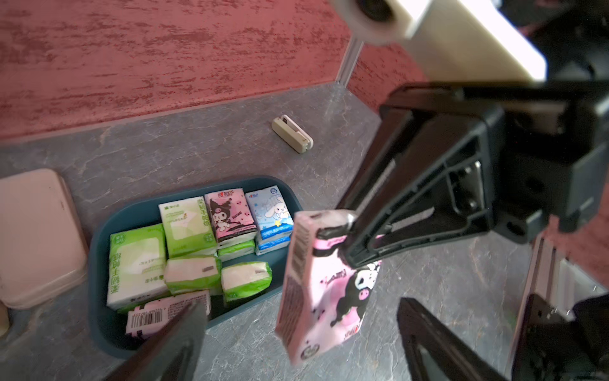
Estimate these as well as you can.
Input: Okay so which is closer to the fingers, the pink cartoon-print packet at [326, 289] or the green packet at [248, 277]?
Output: The pink cartoon-print packet.
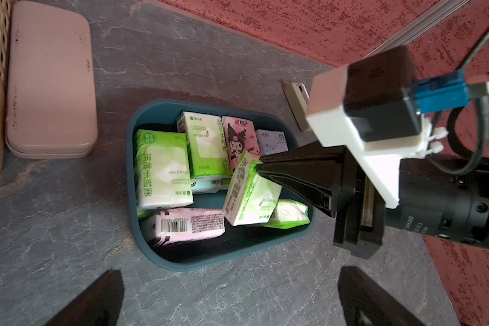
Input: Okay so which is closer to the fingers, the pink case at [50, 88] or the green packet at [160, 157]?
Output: The green packet.
